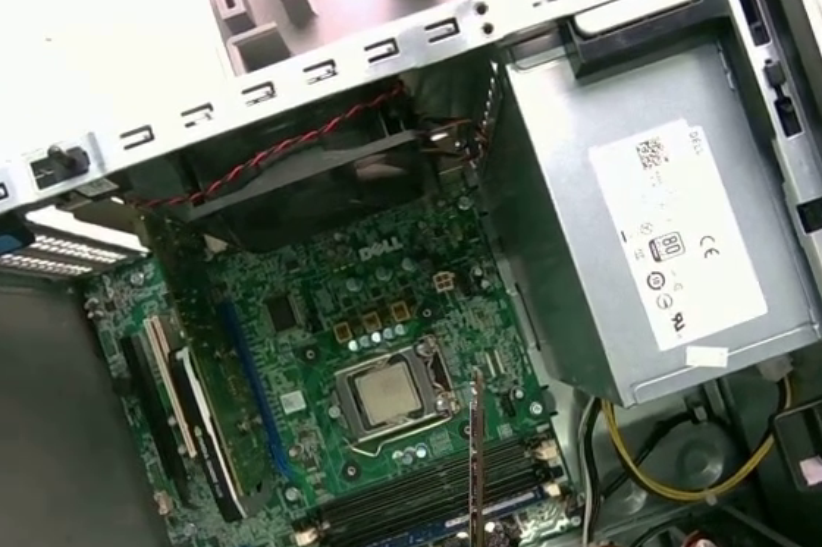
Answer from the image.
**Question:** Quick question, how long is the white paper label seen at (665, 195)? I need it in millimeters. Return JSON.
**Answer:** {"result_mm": 77}

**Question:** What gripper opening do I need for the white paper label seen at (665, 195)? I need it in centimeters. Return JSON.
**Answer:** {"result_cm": 4.2}

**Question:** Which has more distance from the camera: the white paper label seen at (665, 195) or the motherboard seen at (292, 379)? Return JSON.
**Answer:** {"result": "motherboard"}

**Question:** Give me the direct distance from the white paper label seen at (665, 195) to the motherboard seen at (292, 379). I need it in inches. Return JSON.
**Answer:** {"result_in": 9.3}

